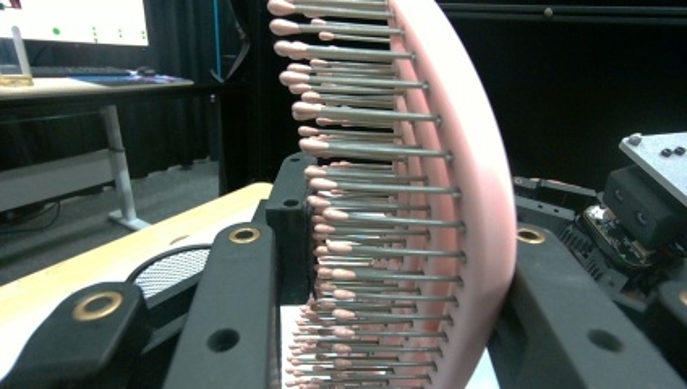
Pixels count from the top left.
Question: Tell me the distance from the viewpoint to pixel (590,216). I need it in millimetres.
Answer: 226

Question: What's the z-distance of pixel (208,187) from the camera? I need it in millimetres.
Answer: 2271

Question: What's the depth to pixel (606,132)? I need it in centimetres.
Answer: 91.9

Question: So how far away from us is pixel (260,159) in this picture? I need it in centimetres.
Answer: 152.7

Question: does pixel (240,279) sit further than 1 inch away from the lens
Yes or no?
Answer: Yes

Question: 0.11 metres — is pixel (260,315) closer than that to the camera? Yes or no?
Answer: Yes

